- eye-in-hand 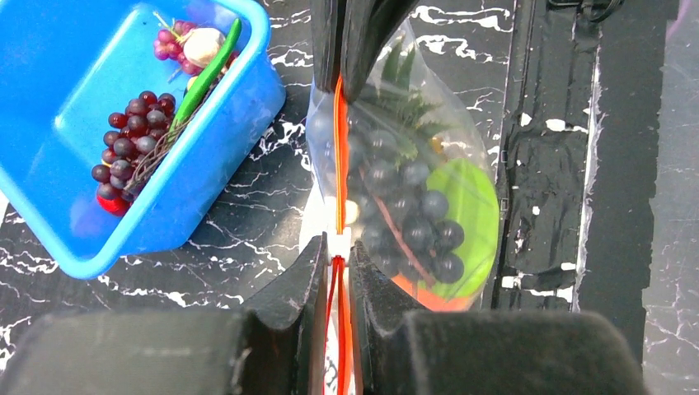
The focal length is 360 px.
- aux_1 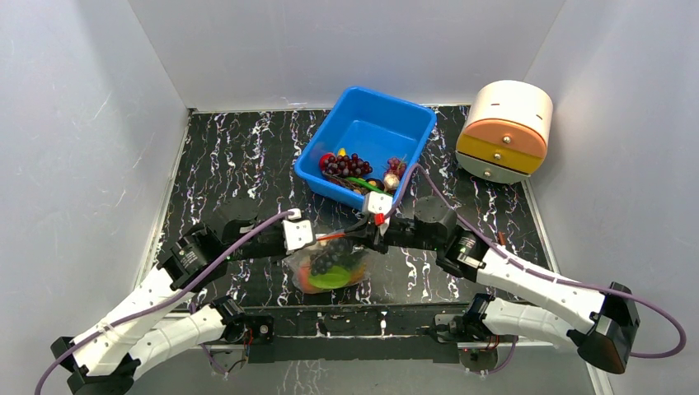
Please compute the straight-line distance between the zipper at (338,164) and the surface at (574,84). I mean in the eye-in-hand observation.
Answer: About 32.6cm.
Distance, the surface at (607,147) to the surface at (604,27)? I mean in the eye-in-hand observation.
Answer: About 12.9cm.
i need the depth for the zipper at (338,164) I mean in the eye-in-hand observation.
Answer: About 15.4cm.
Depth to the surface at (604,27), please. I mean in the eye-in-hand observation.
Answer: About 35.6cm.
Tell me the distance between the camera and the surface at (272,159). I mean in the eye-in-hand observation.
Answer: About 43.3cm.
